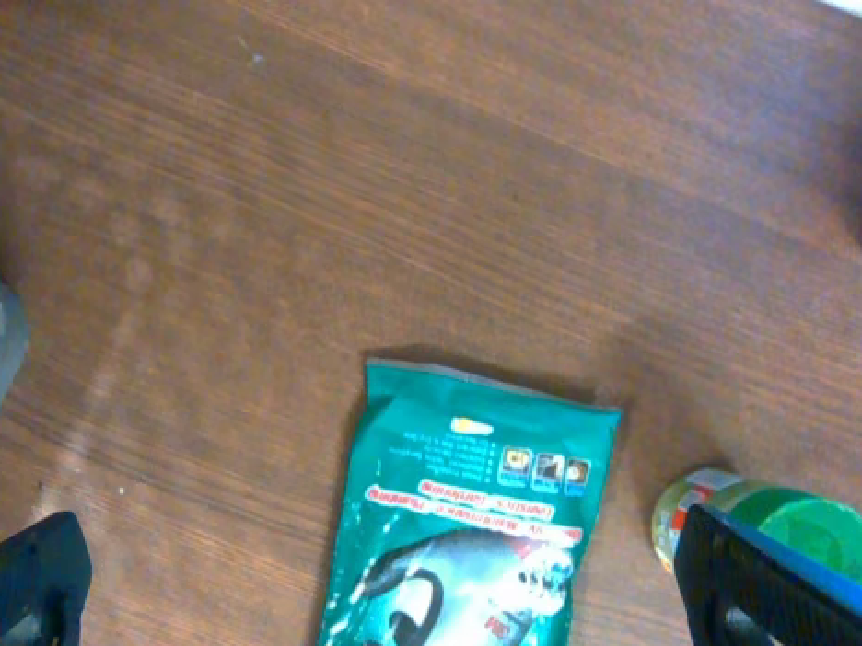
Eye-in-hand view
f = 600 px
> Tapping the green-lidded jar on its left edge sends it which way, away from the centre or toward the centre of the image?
away from the centre
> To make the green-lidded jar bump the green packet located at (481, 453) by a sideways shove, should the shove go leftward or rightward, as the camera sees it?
leftward
